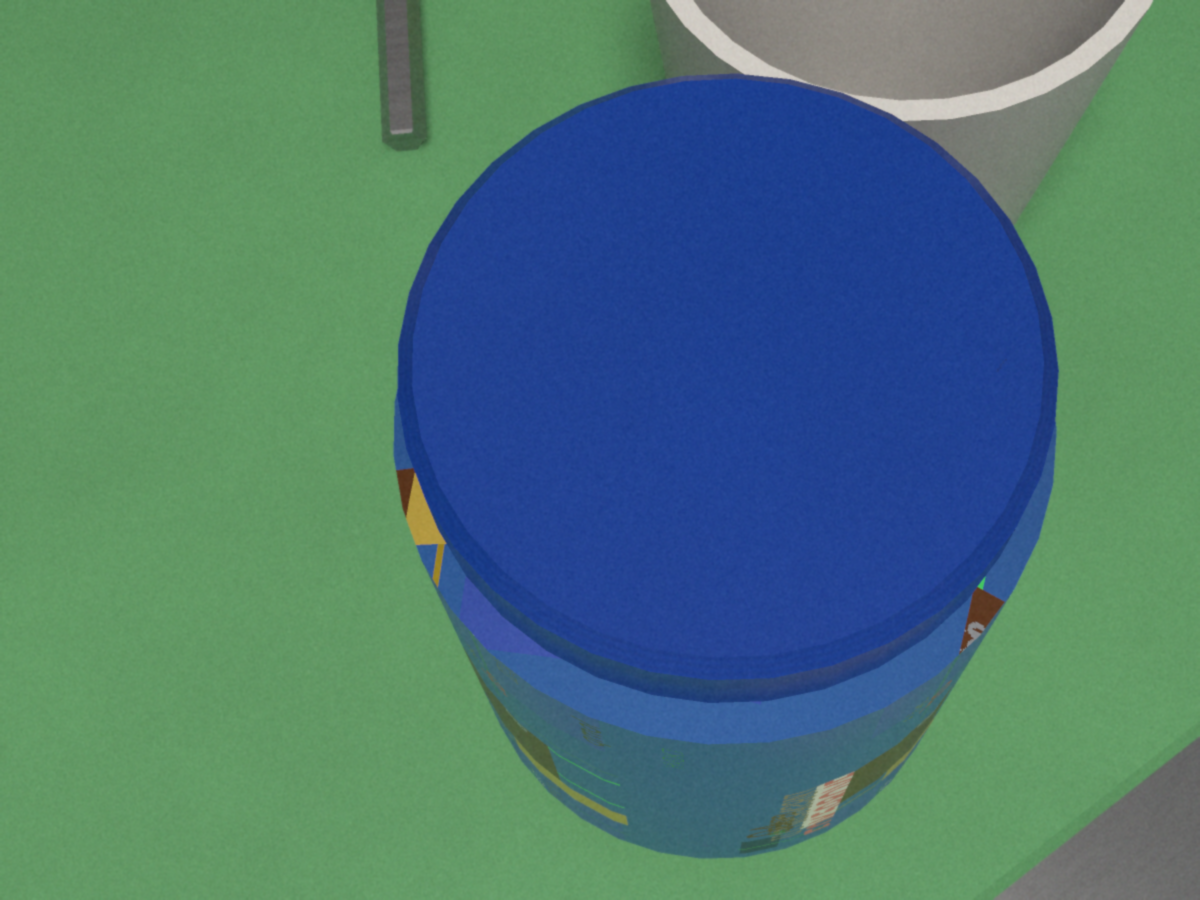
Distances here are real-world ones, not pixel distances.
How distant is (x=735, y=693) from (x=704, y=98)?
0.070m

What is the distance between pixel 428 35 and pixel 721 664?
0.683ft

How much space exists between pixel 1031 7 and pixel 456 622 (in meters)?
0.141

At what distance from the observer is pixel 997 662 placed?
30.7cm

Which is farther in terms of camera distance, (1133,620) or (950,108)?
(1133,620)

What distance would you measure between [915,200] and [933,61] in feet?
0.387

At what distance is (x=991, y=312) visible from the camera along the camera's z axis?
19.8cm

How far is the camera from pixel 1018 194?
0.263 metres

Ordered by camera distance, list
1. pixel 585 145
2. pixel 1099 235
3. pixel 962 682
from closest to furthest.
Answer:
pixel 585 145 → pixel 962 682 → pixel 1099 235

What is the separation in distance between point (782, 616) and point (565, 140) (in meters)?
0.063

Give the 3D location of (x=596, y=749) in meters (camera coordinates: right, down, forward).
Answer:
(0.000, 0.038, 0.222)

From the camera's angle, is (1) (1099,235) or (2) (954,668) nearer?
(2) (954,668)

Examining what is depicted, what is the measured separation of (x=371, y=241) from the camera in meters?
0.342

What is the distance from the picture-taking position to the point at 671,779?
22.7 cm

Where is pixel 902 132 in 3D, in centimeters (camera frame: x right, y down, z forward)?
(3.5, -3.7, 20.6)

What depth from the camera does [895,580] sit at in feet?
0.614

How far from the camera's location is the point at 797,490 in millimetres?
191

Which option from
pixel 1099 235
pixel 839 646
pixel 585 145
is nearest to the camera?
pixel 839 646

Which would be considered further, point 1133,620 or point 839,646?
point 1133,620

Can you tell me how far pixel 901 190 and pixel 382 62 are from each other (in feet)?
0.564

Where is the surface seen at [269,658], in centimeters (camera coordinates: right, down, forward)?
(-5.9, 3.7, 31.3)

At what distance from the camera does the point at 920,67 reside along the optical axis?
0.315m

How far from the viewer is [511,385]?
19.7cm
